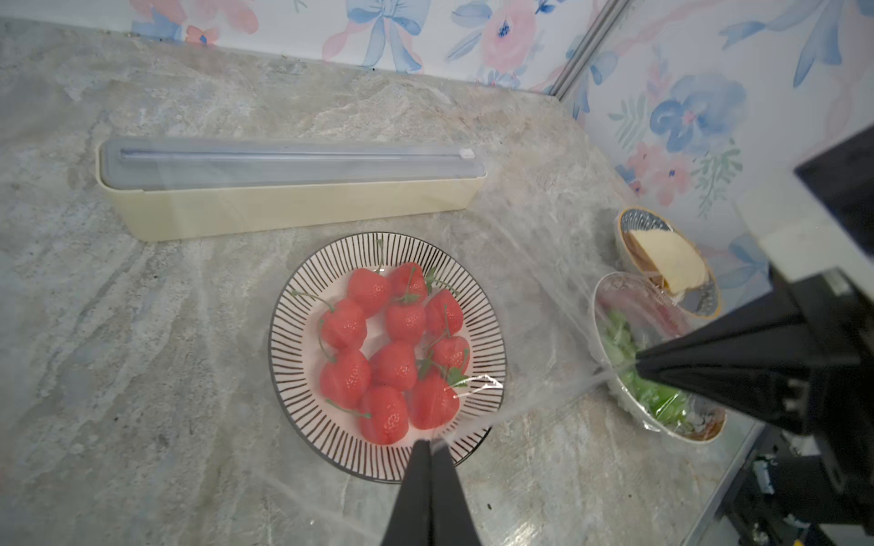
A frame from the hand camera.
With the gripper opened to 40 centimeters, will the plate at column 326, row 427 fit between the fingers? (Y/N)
Y
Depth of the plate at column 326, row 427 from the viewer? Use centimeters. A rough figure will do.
21 centimeters
